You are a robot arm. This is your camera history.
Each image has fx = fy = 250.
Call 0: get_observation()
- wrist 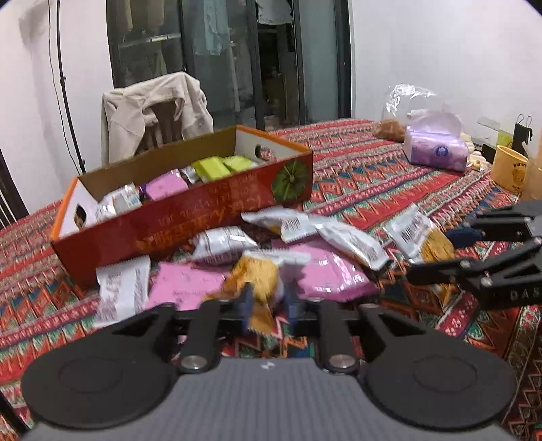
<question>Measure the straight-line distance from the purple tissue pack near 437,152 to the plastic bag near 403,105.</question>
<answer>21.2 cm.</answer>
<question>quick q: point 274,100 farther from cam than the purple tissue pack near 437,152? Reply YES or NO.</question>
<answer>YES.</answer>
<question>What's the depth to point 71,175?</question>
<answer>134.8 cm.</answer>
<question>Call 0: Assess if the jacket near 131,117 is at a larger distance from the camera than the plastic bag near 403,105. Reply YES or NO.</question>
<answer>YES.</answer>
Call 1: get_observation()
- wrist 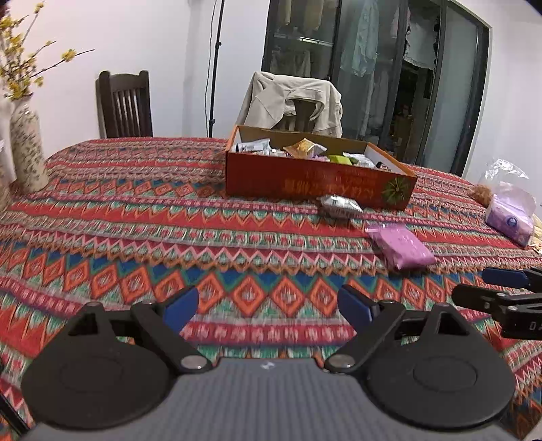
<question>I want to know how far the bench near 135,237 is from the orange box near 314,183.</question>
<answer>26.2 cm.</answer>
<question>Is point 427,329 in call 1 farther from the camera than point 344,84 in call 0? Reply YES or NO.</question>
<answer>NO.</answer>
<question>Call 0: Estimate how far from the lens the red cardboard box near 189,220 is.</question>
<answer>25.7 cm.</answer>
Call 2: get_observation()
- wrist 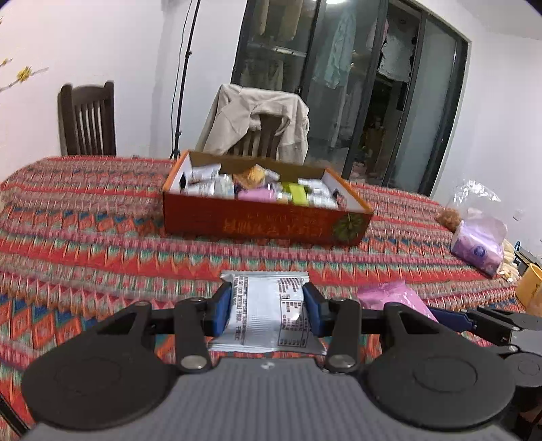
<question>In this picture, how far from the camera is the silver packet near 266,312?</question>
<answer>12.4 cm.</answer>
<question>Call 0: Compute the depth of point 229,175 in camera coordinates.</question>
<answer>25.8 cm.</answer>
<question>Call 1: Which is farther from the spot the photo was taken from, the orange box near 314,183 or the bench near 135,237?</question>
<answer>The orange box.</answer>
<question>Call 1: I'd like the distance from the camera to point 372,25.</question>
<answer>179.3 cm.</answer>
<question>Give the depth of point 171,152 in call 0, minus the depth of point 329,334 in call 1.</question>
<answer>22.5 cm.</answer>
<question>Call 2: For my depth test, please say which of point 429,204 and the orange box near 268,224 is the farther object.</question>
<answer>Point 429,204.</answer>
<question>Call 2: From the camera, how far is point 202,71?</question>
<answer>154.2 cm.</answer>
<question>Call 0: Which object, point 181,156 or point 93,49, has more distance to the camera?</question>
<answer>Point 93,49.</answer>
